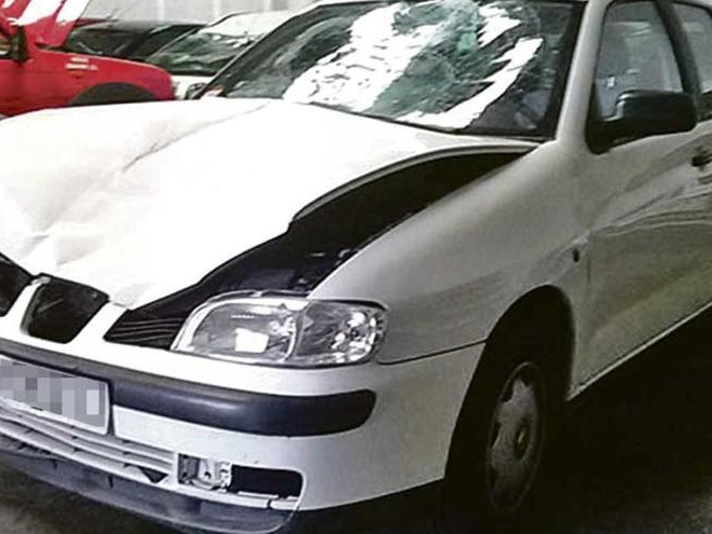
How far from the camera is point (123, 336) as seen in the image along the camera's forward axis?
2301mm

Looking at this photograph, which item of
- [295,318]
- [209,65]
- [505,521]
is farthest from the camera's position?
[209,65]

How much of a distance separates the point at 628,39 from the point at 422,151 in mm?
1086

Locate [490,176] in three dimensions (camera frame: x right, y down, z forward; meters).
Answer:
(0.30, -0.20, 2.65)

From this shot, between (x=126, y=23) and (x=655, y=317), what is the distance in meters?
6.48

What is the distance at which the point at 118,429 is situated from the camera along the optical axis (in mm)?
2297

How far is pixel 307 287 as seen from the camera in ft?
7.40

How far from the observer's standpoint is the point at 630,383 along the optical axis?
4.01 metres

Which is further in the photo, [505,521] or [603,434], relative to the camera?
[603,434]

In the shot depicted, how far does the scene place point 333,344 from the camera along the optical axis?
88.0 inches

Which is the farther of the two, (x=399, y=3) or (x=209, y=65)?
(x=209, y=65)

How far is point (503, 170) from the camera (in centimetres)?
269

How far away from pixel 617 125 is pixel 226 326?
1276mm

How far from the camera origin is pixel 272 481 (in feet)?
7.34

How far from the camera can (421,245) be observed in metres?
2.37

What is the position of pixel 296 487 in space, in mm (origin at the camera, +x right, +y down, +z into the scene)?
(-113, 415, 2231)

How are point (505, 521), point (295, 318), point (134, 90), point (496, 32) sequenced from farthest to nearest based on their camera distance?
point (134, 90), point (496, 32), point (505, 521), point (295, 318)

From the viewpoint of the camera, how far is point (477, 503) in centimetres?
262

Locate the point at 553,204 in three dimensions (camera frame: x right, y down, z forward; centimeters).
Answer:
(46, -15, 277)

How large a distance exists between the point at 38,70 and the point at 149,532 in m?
3.88

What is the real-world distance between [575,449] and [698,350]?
4.08ft

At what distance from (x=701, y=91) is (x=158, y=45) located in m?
5.23

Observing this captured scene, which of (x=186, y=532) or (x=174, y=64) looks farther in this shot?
(x=174, y=64)
